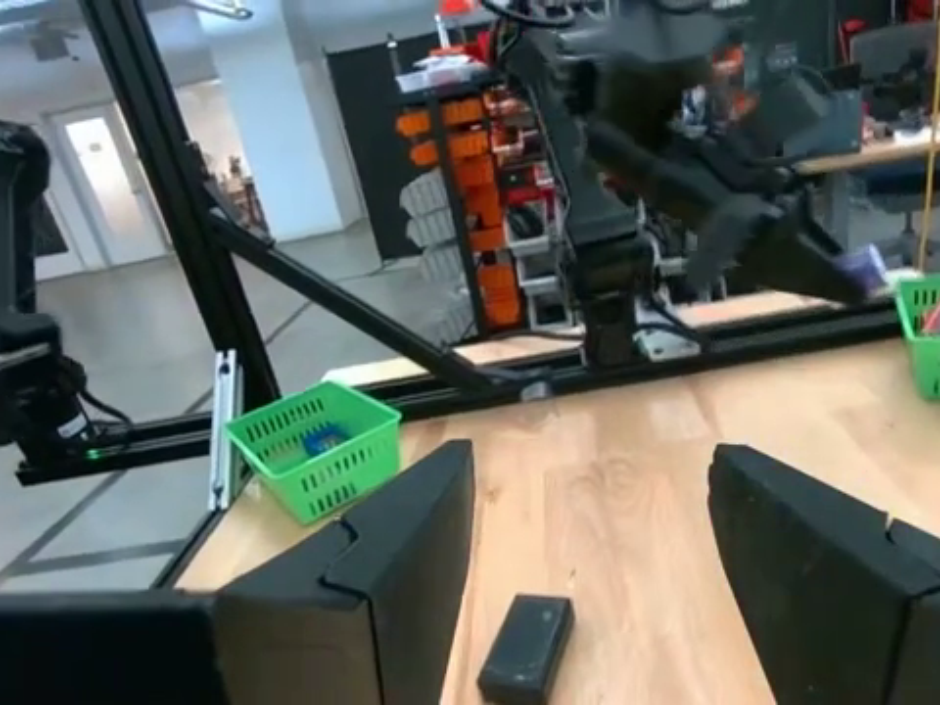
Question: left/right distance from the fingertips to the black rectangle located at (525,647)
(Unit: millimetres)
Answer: Close to 12 millimetres to the left.

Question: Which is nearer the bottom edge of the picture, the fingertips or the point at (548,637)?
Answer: The point at (548,637) is nearer the bottom of the picture than the fingertips.

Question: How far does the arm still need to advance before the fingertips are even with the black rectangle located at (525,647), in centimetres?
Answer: 15.9 centimetres in the pointing direction.

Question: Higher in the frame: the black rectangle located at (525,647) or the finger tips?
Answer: The finger tips are higher in the frame.

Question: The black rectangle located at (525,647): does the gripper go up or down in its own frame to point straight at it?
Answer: It's down in the gripper's frame.

